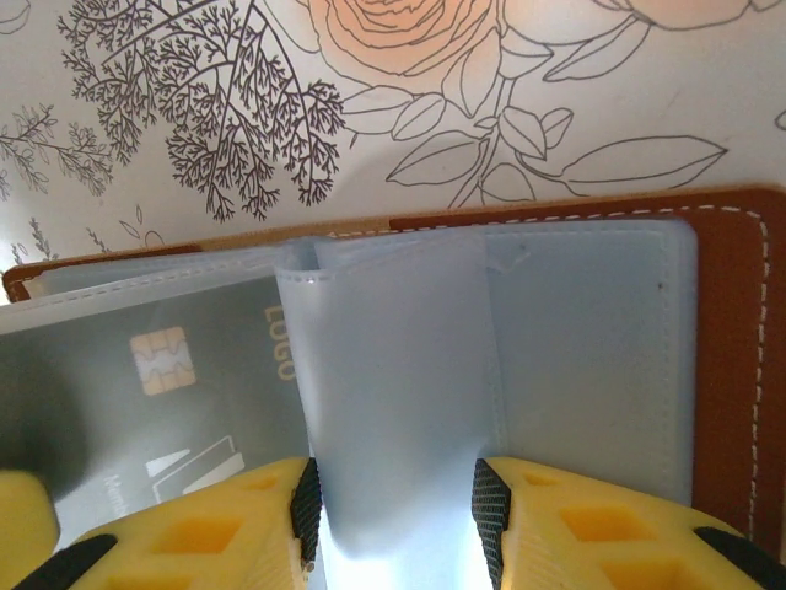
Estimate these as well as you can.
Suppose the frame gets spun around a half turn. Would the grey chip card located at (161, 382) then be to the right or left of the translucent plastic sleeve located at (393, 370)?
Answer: right
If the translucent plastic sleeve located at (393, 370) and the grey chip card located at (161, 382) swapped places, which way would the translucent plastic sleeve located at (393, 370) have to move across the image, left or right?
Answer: left
